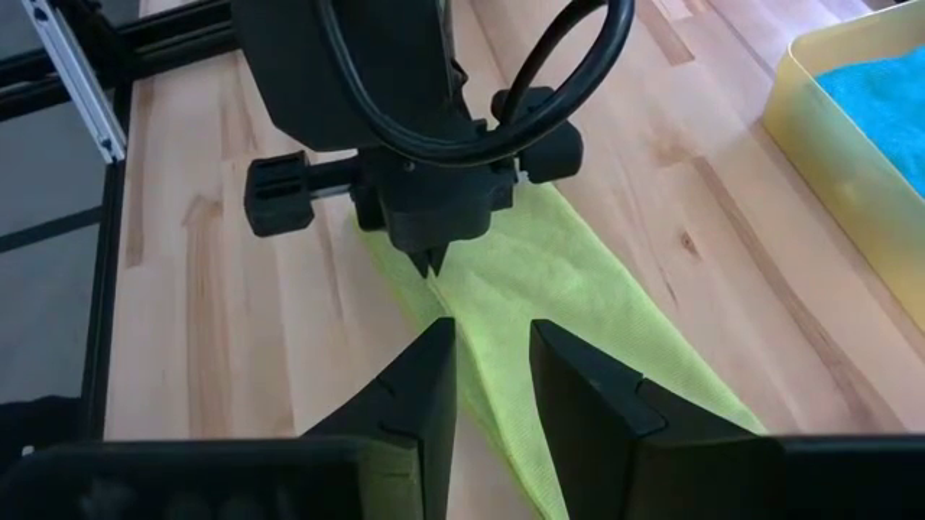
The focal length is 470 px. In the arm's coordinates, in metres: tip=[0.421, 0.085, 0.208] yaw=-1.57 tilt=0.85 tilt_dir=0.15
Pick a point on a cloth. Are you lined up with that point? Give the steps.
Cloth: pixel (875, 88)
Going straight down, the gripper lands at: (535, 440)
Offset right in the image ≈ 0.259 m
Offset up in the image ≈ 0.230 m
Image right, in the arm's axes = (cos(yaw), sin(yaw)) = (cos(-1.57), sin(-1.57)) = (0.001, -1.000)
Image up, in the arm's axes = (-sin(yaw), cos(yaw)) = (1.000, 0.001)
Move = offset right × image right + offset up × image up = 0.259 × (0.001, -1.000) + 0.230 × (1.000, 0.001) = (0.230, -0.259) m
New position = tip + move = (0.421, 0.085) + (0.230, -0.259) = (0.651, -0.174) m
Distance to move = √(0.230² + (-0.259)²) = 0.346 m
Lined up (within 0.02 m)? 0.346 ≥ 0.02, so no
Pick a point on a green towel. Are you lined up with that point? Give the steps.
Green towel: pixel (538, 272)
Going straight down, the gripper lands at: (535, 440)
Offset right in the image ≈ 0.010 m
Offset up in the image ≈ 0.117 m
Image right, in the arm's axes = (cos(yaw), sin(yaw)) = (cos(-1.57), sin(-1.57)) = (0.001, -1.000)
Image up, in the arm's axes = (-sin(yaw), cos(yaw)) = (1.000, 0.001)
Move = offset right × image right + offset up × image up = 0.010 × (0.001, -1.000) + 0.117 × (1.000, 0.001) = (0.117, -0.010) m
New position = tip + move = (0.421, 0.085) + (0.117, -0.010) = (0.538, 0.075) m
Distance to move = √(0.117² + (-0.010)²) = 0.117 m
Lined up (within 0.02 m)? 0.117 ≥ 0.02, so no
